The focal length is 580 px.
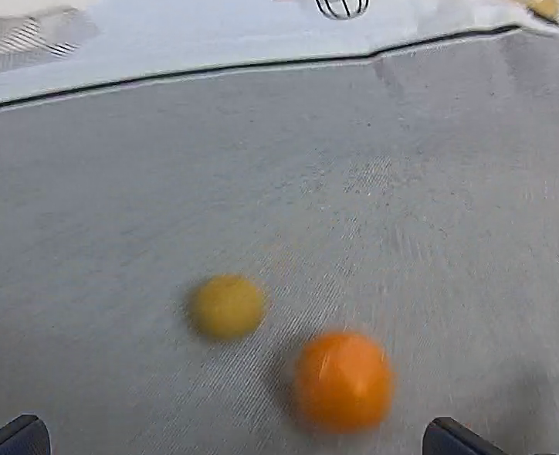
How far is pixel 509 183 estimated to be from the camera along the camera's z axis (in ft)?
0.910

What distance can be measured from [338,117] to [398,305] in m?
0.104

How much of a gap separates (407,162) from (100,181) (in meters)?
0.147

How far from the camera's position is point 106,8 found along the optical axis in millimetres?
320

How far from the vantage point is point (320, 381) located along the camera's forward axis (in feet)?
0.632

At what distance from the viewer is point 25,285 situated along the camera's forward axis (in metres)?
0.228

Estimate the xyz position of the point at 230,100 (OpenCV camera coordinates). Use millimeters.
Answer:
(-25, -66, 290)

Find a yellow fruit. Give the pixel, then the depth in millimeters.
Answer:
(226,308), 216 millimeters

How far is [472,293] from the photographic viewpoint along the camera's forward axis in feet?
0.805

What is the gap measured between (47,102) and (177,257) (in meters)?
0.119

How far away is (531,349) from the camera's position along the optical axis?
23.5 centimetres

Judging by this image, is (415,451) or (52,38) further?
(52,38)

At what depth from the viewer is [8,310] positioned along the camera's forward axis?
0.221 meters

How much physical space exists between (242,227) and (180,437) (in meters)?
0.095

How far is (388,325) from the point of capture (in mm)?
234

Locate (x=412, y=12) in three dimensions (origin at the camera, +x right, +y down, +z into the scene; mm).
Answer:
(82, -132, 328)

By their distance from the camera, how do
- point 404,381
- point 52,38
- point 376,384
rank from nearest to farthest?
point 376,384 < point 404,381 < point 52,38

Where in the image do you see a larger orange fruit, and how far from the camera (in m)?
(342,381), 0.192 m

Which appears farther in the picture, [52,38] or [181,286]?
[52,38]
